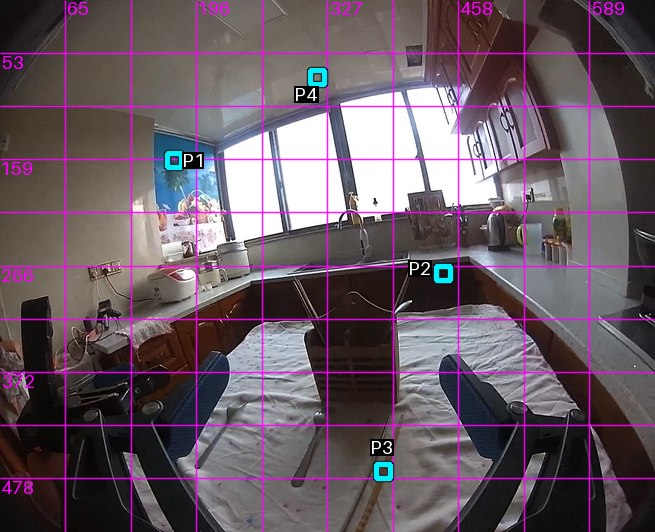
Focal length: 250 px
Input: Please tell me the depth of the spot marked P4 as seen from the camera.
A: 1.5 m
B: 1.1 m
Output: A
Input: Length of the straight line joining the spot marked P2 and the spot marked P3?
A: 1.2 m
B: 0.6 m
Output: A
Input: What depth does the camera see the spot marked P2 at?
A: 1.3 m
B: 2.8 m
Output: A
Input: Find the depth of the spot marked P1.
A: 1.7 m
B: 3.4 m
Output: A
